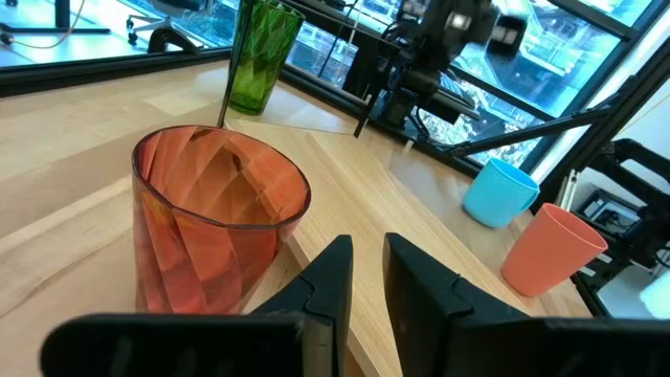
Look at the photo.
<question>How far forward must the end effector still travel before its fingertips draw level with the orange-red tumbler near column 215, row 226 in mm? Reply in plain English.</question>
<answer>Something like 22 mm.</answer>
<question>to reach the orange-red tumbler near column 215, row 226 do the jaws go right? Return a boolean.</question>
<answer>False</answer>
